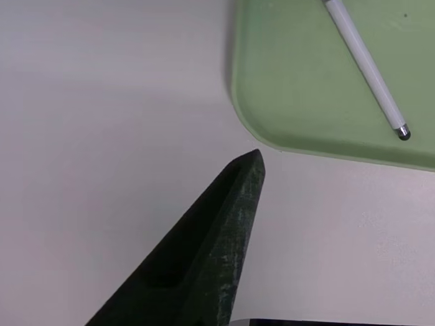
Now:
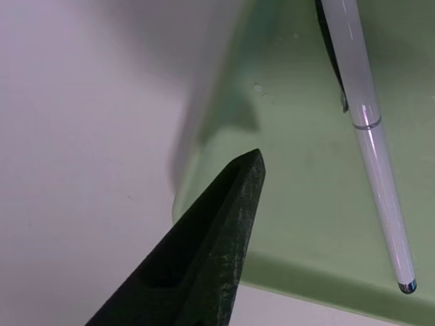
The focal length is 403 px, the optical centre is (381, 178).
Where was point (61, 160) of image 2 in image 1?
[158, 83]
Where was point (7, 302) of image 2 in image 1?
[134, 225]
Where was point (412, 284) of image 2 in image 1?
[405, 129]
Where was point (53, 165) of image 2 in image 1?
[154, 88]
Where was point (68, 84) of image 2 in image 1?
[158, 24]
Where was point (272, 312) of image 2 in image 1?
[316, 193]
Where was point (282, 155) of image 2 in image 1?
[288, 40]
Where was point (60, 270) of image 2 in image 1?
[165, 184]
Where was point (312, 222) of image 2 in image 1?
[321, 92]
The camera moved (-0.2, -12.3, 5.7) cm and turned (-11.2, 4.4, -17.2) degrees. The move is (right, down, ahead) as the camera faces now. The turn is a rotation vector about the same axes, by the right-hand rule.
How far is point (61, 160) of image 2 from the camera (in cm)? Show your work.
Match in image 1: (158, 83)
Lens distortion: too large to triangulate
Estimated depth ≈ 13.6 cm
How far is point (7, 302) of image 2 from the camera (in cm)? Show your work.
Match in image 1: (134, 225)
Lens distortion: small
Without the rotation = (134, 225) rotated by (11.2, -4.4, 17.2) degrees = (94, 62)
Shift in y = 62 − 302 = -240 px
Pixels from centre = 62 − 178 = -116 px
Depth = (focal length × move down − pixels from centre × move ahead) / shift = (403 × (-12.3) − (-116) × 5.7) / (-240) = (-4956.9 − (-661.2)) / (-240) = -4295.7 / (-240) = 17.9 cm
